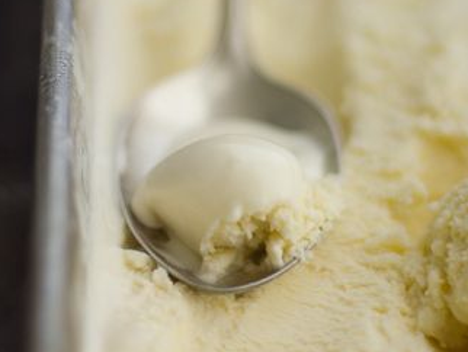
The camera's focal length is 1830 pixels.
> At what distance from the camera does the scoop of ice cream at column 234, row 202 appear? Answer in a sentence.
That's 37.4 cm.
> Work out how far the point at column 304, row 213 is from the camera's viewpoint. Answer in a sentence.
It's about 38.1 cm away.
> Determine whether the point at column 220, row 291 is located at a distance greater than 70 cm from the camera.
no
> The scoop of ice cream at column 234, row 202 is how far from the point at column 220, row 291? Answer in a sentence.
The distance is about 1.8 cm.
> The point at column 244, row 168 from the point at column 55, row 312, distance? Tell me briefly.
Approximately 5.7 cm.
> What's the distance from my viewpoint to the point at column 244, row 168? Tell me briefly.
Depth: 37.8 cm.
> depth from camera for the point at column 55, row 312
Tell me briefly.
Roughly 33.9 cm.
